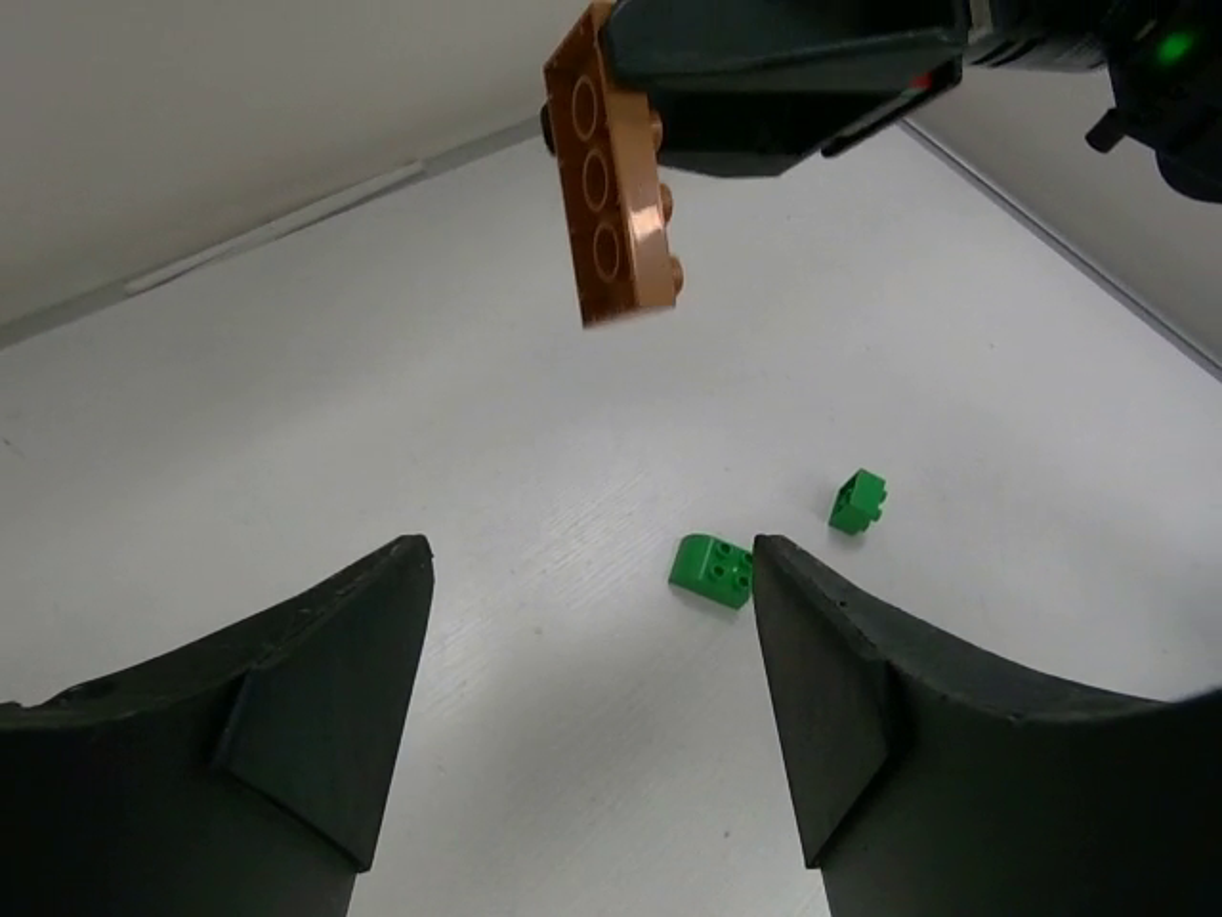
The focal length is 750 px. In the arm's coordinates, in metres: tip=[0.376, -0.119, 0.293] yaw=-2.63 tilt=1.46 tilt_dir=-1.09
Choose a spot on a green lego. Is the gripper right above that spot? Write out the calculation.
Green lego: pixel (711, 568)
Spot straight below the gripper: (494, 790)
Offset right in the picture ≈ 0.117 m
Offset up in the picture ≈ 0.123 m
Picture right, in the arm's axes = (cos(yaw), sin(yaw)) = (cos(-2.63), sin(-2.63)) = (-0.872, -0.490)
Picture up, in the arm's axes = (-sin(yaw), cos(yaw)) = (0.490, -0.872)
Move = offset right × picture right + offset up × picture up = 0.117 × (-0.872, -0.490) + 0.123 × (0.490, -0.872) = (-0.042, -0.165) m
Goal = tip + move = (0.376, -0.119) + (-0.042, -0.165) = (0.334, -0.284) m
Distance to move = √((-0.042)² + (-0.165)²) = 0.170 m
Lined up (within 0.02 m)? 0.170 ≥ 0.02, so no
